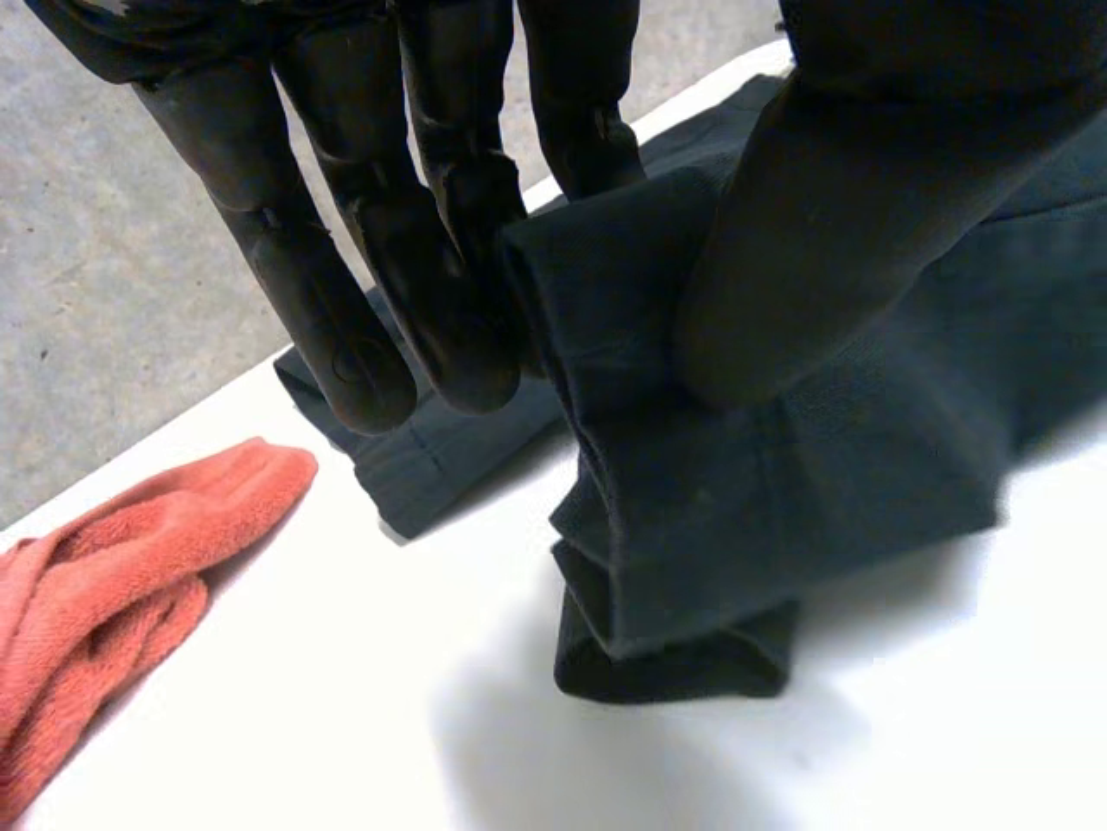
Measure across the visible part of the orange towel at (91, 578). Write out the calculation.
True size ≈ 7.6 cm
Edge pixels: (47, 536), (169, 651)
Apparent size = √((169 - 47)² + (651 - 536)²) = 168 px
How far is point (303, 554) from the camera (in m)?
0.312
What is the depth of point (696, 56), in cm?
83.9
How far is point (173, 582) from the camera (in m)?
0.294
